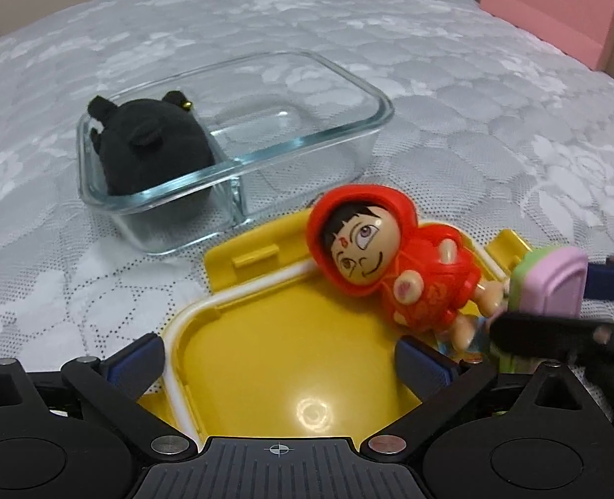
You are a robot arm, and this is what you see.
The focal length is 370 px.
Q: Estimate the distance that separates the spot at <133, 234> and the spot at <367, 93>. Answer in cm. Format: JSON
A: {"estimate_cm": 17.4}
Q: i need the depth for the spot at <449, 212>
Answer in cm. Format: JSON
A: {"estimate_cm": 23.3}
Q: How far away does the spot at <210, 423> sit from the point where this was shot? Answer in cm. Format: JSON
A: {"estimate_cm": 13.8}
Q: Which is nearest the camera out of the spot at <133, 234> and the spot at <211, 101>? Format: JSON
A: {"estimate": "spot at <133, 234>"}
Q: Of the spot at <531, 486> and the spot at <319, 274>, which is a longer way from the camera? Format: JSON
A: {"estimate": "spot at <319, 274>"}
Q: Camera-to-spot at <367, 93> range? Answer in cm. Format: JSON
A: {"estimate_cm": 22.8}
